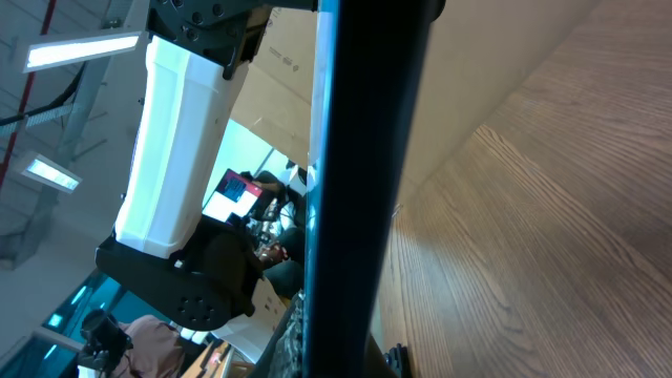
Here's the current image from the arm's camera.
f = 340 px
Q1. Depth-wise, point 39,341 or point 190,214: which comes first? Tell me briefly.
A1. point 190,214

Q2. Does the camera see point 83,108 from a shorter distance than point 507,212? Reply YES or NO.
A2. NO

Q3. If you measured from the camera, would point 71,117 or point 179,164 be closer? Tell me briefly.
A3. Point 179,164, by the look of it.

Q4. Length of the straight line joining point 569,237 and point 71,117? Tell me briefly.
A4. Best guess: 350.2 cm.

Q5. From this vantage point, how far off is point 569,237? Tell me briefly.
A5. Roughly 45.0 cm.

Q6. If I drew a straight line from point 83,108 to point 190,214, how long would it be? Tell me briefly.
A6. Around 333.1 cm, point to point.

